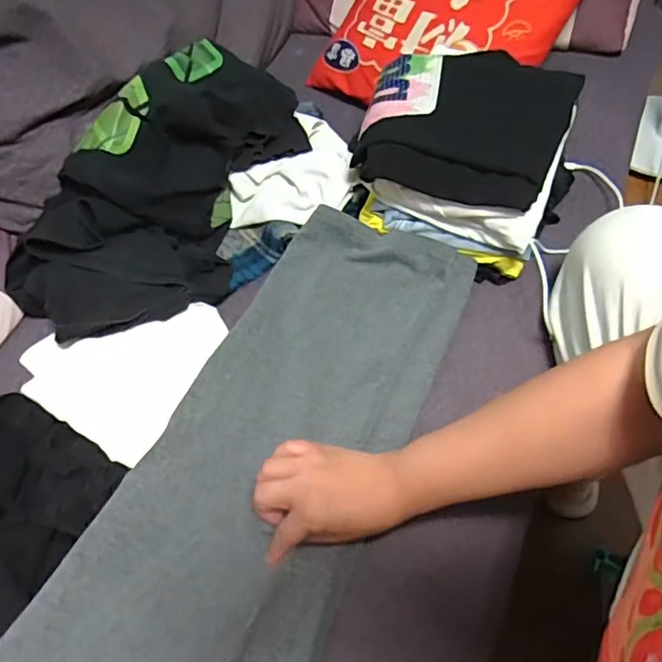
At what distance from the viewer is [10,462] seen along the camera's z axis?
1.827 feet

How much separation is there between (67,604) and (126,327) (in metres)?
0.304

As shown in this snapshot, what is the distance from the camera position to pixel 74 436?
1.965 feet

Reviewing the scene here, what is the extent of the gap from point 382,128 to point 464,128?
9.9 cm

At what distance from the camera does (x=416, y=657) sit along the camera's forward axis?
0.476 metres

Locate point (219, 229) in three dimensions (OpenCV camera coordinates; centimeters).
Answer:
(-15.8, -14.3, 78.1)

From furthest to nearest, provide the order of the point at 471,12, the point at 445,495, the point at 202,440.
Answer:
the point at 471,12
the point at 202,440
the point at 445,495

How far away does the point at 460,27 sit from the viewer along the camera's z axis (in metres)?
0.798

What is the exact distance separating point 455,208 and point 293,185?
23.2 centimetres

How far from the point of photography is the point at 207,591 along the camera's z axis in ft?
1.626

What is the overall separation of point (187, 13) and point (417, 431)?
757mm

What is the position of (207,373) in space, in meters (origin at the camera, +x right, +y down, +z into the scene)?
(-0.137, 0.047, 0.612)

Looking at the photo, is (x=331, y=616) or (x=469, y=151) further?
(x=469, y=151)

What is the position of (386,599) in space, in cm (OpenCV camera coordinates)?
(5.0, 24.1, 49.8)

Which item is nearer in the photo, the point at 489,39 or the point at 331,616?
the point at 331,616

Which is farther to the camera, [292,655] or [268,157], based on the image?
[268,157]

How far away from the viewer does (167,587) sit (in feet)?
1.644

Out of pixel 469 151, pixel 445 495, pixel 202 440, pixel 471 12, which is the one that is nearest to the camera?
pixel 445 495

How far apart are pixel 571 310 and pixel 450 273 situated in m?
0.153

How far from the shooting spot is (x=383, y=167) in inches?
25.45

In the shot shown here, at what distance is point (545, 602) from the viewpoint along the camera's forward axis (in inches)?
32.54

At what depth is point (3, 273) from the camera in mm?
692

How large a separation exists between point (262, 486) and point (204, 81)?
0.525 m
